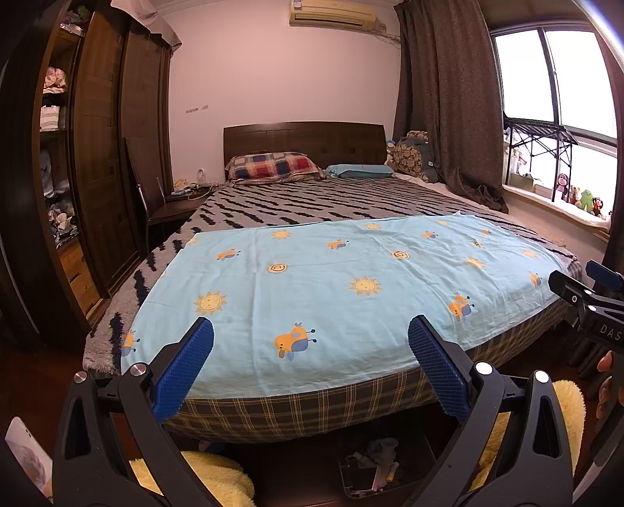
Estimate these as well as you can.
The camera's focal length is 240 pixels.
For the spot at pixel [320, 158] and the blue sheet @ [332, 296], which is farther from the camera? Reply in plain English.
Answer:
The spot at pixel [320, 158] is the more distant one.
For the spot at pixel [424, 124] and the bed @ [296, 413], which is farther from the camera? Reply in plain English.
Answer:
The spot at pixel [424, 124] is the more distant one.
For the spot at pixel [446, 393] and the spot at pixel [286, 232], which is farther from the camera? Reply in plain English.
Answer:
The spot at pixel [286, 232] is the more distant one.
